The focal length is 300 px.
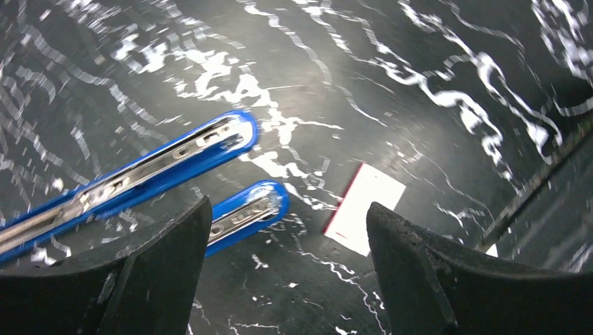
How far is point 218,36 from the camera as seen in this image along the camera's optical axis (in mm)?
261

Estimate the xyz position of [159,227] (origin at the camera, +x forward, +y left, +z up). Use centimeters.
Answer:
(10.6, 4.6, -2.0)

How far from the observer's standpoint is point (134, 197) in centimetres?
24.6

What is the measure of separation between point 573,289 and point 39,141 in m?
0.34

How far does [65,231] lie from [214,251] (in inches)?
5.10

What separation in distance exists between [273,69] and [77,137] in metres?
0.18

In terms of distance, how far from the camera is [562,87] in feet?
0.87

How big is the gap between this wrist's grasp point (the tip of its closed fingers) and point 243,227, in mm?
89

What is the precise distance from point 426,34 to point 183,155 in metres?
0.23

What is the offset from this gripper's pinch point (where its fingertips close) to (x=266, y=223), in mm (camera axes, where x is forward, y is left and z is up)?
(105, 19, -27)

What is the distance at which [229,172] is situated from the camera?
0.26 m

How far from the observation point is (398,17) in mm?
263

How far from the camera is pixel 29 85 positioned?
0.26m

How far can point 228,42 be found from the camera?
26.1 cm

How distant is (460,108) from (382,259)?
200mm

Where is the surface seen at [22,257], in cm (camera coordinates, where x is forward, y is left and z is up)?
(25.6, 23.0, -7.5)

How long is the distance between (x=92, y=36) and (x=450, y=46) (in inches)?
12.31

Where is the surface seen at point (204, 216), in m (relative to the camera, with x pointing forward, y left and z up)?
(0.141, 0.040, -0.021)

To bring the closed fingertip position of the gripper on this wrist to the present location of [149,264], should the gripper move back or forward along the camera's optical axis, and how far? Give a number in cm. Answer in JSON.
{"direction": "back", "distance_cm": 6.2}

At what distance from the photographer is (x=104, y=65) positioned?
0.26 meters

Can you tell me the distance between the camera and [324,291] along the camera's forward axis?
0.851 feet

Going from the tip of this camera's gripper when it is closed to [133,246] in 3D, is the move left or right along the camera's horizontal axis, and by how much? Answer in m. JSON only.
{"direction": "left", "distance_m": 0.044}
